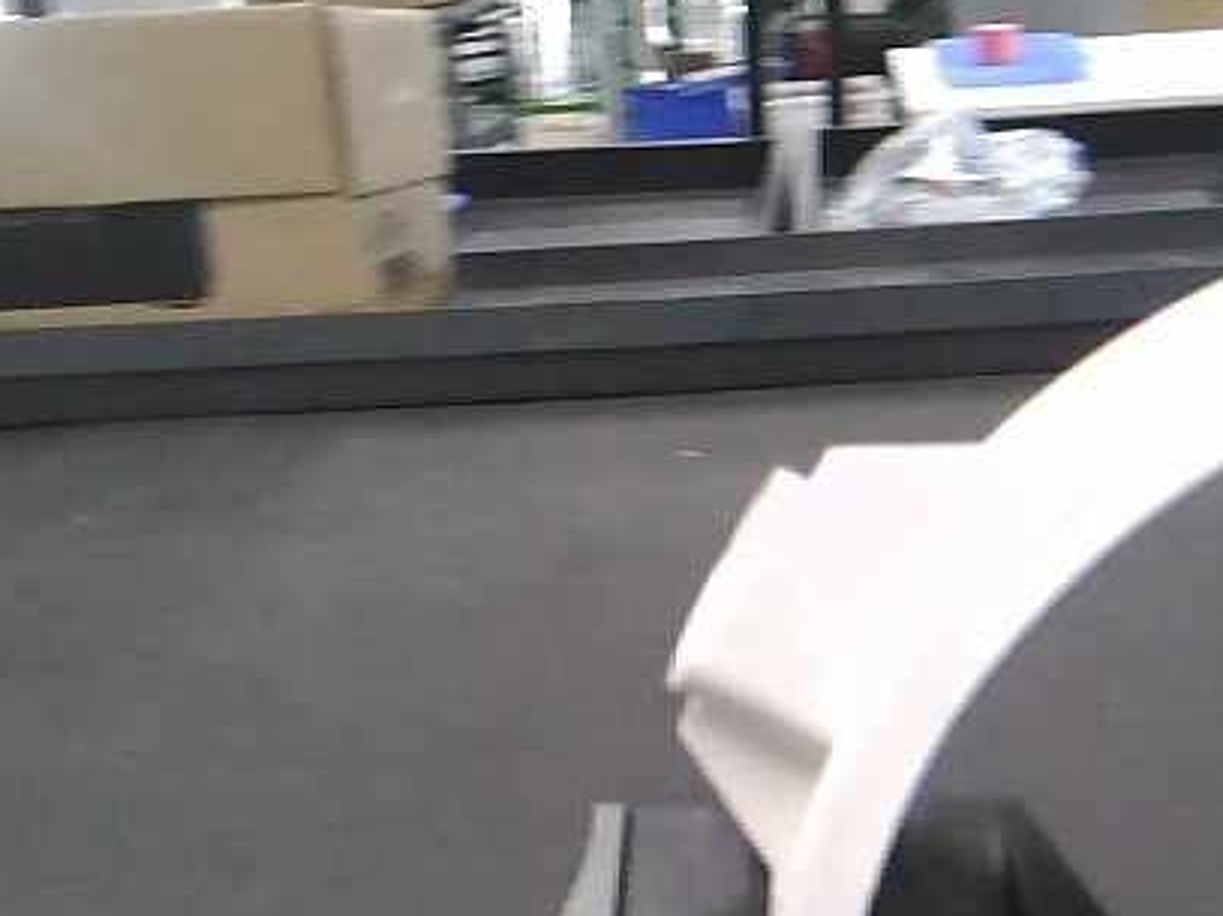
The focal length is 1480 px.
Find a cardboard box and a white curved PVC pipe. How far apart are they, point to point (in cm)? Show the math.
Cardboard box: at (202, 160), depth ≈ 106.8 cm
White curved PVC pipe: at (872, 590), depth ≈ 10.0 cm
Difference across the image ≈ 50.6 cm
Depth difference = 106.8 − 10.0 = 96.8 cm
Straight-line distance = √(difference across the image² + depth difference²) = √(50.6² + 96.8²) = 109.2 cm
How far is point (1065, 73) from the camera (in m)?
2.328
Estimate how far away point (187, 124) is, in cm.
105.7
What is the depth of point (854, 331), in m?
1.079
